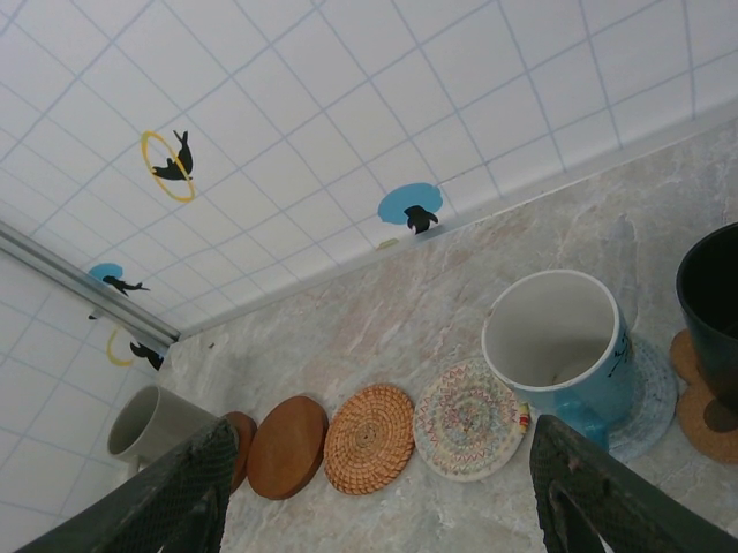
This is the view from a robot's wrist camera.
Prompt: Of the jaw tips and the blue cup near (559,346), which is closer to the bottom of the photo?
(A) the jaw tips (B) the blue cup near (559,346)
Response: A

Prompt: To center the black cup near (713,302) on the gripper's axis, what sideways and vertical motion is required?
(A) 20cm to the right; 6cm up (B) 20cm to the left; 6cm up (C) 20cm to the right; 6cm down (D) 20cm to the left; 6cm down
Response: C

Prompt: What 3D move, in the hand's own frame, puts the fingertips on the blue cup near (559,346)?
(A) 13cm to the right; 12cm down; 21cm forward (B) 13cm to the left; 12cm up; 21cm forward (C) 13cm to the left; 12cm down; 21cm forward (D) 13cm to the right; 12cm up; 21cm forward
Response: A

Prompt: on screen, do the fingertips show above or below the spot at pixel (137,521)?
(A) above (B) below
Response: A

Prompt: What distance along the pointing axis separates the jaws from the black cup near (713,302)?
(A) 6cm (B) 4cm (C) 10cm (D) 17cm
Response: D

